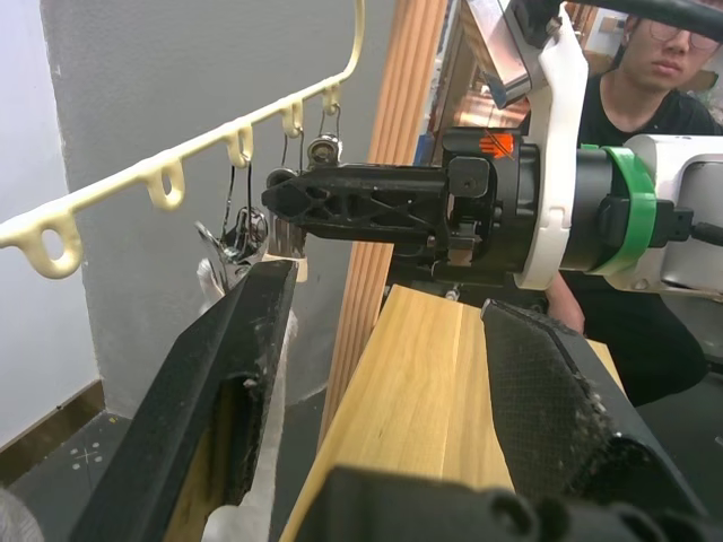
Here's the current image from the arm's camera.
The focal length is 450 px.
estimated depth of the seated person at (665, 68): 84.5 cm
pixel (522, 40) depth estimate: 13.5 cm
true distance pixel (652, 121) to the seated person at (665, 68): 12.2 cm
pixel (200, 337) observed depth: 7.0 cm
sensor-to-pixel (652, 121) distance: 93.7 cm
